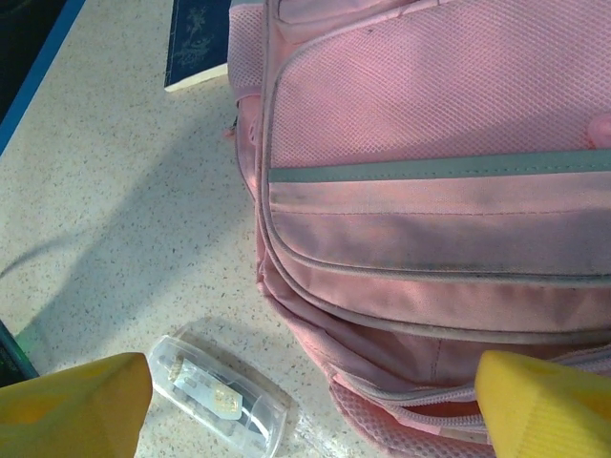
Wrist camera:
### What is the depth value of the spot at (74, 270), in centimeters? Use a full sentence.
The depth of the spot at (74, 270) is 40.3 centimeters.

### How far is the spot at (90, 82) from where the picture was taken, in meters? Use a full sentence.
The z-distance from the camera to the spot at (90, 82) is 0.474 meters.

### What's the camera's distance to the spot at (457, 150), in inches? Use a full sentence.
From where the picture was taken, the spot at (457, 150) is about 7.5 inches away.

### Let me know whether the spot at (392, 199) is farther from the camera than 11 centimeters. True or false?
true

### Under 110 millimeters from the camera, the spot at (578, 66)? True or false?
false

